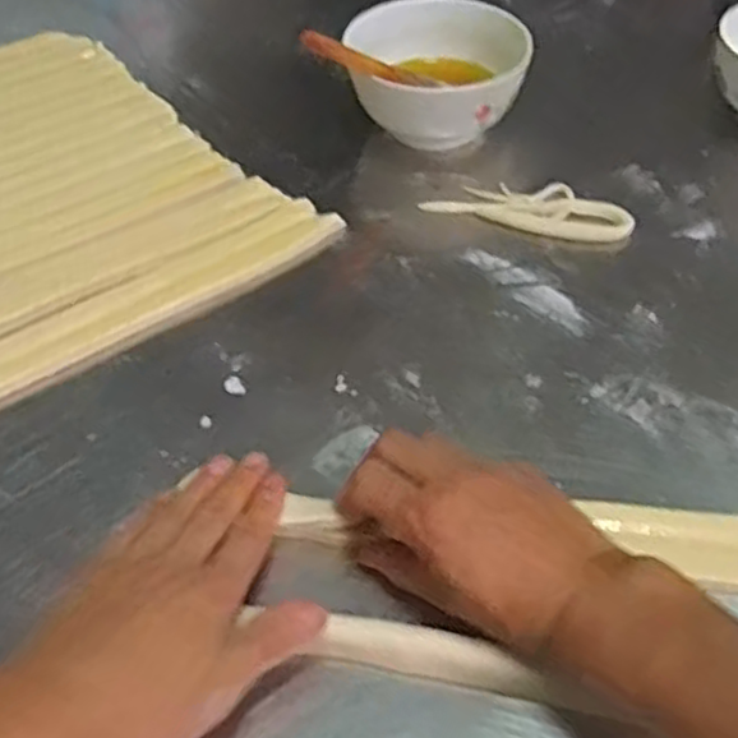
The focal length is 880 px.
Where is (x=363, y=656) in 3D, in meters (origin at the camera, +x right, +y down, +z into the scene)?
(-0.003, 0.141, 0.437)

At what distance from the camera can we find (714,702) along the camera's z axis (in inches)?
12.62

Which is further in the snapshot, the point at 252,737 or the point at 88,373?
the point at 88,373

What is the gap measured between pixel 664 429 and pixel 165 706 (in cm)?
33.0

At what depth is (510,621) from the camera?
394 mm

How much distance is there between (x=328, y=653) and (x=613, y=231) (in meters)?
0.38

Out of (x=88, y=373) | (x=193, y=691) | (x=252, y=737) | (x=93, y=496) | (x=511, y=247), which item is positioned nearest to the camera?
(x=193, y=691)

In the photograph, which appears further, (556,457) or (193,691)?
(556,457)

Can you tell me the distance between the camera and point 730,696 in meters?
0.32

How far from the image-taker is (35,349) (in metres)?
0.59

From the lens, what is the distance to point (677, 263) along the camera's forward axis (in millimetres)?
636

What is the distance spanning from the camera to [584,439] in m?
0.53

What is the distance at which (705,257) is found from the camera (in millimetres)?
642

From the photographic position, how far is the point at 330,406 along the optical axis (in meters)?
0.56

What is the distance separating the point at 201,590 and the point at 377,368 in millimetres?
208

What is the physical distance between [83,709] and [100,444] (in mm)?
214

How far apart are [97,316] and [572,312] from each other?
0.33 metres

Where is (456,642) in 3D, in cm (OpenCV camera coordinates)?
(4.3, 13.3, 43.4)

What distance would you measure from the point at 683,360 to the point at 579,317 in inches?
2.91

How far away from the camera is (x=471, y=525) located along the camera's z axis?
15.87 inches

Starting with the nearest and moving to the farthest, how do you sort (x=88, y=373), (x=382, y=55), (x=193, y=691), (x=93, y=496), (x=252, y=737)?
(x=193, y=691) < (x=252, y=737) < (x=93, y=496) < (x=88, y=373) < (x=382, y=55)

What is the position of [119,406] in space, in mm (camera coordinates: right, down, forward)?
(-158, 24, 560)

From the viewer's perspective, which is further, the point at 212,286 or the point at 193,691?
the point at 212,286
